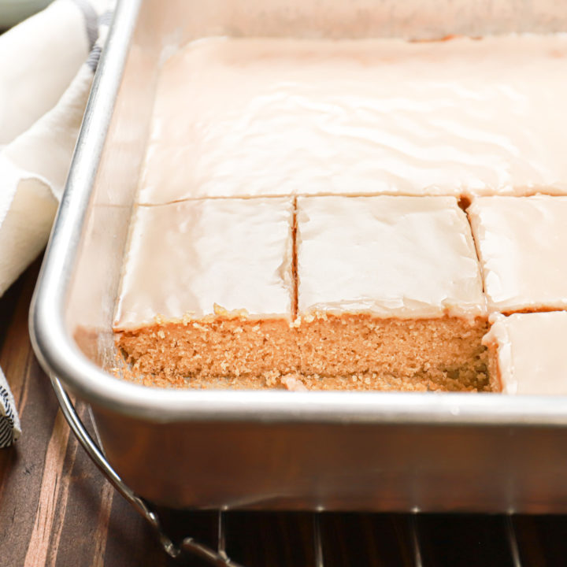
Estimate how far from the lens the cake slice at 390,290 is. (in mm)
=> approx. 297 mm
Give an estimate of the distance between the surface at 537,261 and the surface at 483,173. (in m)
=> approx. 0.040 m
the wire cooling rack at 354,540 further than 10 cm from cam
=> yes
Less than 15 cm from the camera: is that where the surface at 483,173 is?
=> no
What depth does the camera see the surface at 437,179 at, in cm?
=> approx. 32.3 cm
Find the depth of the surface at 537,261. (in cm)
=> approx. 30.0 cm
